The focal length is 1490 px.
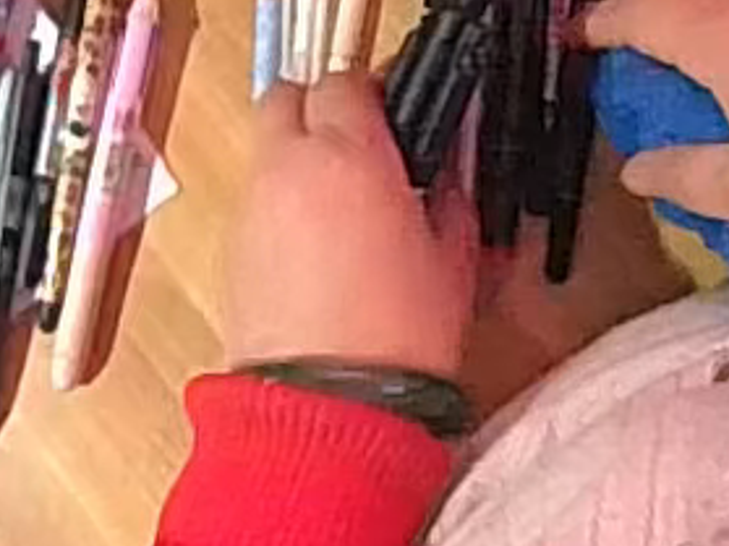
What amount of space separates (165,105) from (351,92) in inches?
3.61

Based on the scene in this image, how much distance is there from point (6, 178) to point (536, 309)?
0.608 feet

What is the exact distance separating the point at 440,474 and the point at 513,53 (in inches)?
5.77

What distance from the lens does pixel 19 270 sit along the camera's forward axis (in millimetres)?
526

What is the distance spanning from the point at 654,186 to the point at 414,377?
91 mm

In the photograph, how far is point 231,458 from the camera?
0.42 meters

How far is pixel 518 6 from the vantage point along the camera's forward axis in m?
0.49

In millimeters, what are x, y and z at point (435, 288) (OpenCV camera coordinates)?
(21, 5, 443)

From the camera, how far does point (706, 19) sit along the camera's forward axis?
40.2 cm

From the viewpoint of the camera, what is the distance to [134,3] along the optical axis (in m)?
0.51

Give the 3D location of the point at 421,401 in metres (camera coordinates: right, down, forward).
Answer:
(0.017, 0.037, 0.435)

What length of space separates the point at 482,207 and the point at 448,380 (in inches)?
3.20

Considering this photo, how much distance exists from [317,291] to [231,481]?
0.189 ft

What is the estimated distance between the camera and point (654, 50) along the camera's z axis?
0.42 meters

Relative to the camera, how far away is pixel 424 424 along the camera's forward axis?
437 millimetres

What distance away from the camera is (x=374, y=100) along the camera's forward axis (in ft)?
1.47

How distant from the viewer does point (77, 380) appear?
0.53 meters

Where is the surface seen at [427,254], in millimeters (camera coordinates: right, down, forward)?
(19, -6, 442)
